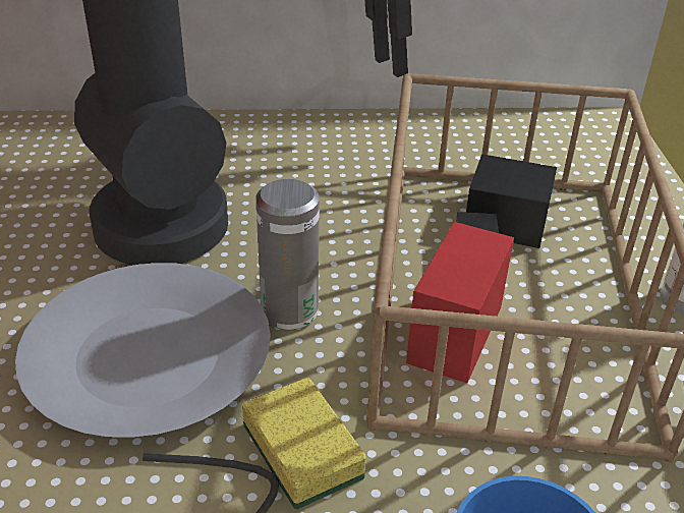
Compute the depth difference, the box at (x=513, y=196) minus the block at (x=460, y=288). Measure in cm. Answer in JSON. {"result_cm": 15.7}
What distance separates the sponge at (x=303, y=442) from the camera in cm? Answer in JSON. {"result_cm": 62.5}
In this picture, how far from the camera is the spot at pixel (x=339, y=172) in cm? Answer in JSON. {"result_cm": 97.5}
Pick the nearer of the spot at pixel (x=185, y=216) and the spot at pixel (x=153, y=410). Answer in JSON. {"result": "spot at pixel (x=153, y=410)"}
How much distance lies between the block at (x=460, y=288) and the sponge at (x=303, y=442), point to point in cm? Answer in JSON. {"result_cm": 17.8}
So how far away from us is the spot at pixel (x=617, y=274) in this picture in cm? Answer in JSON. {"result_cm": 83.7}
Camera-to-spot at pixel (x=35, y=360) range in cm? Answer in JSON. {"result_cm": 70.0}
